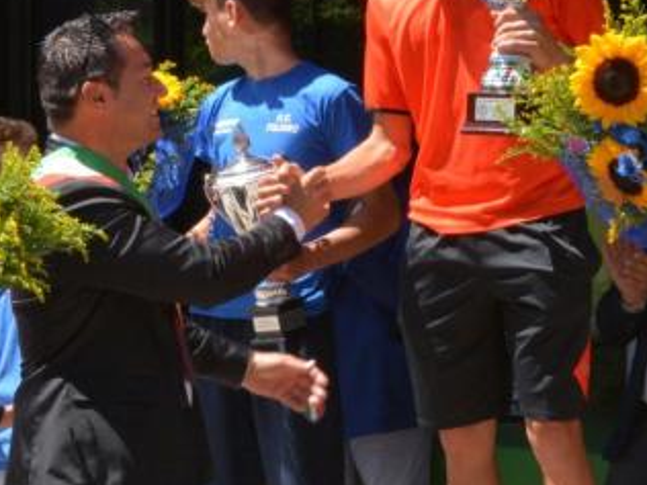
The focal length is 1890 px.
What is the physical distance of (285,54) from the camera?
16.9 feet

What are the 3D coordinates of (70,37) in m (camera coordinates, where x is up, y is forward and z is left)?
(0.41, 3.80, 0.51)

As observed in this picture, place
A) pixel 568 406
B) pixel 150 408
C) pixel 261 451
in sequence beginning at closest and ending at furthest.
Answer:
pixel 150 408
pixel 568 406
pixel 261 451

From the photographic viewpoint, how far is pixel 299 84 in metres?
5.07

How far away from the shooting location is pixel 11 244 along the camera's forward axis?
138 inches

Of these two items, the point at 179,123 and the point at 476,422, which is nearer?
the point at 476,422

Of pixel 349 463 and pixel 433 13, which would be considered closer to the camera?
pixel 433 13

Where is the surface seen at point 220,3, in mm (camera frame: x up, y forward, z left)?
(647, 5112, 279)

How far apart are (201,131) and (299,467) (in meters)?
0.99

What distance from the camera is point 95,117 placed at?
3.73 m

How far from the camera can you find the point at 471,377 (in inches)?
177

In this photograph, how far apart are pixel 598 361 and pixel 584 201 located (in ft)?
6.76

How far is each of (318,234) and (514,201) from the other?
787 mm

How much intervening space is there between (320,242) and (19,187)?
4.48 ft

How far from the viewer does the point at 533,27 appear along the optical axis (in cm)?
410

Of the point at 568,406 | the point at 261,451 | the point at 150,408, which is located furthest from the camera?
the point at 261,451

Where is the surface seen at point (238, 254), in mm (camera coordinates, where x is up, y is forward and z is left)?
(-24, 3771, 169)

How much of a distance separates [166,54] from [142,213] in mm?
4380

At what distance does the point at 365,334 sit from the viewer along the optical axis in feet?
16.7

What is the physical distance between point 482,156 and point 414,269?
32 cm

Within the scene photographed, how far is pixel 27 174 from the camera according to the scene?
3.64m

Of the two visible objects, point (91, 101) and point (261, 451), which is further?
point (261, 451)

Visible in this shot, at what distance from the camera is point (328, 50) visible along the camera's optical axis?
309 inches
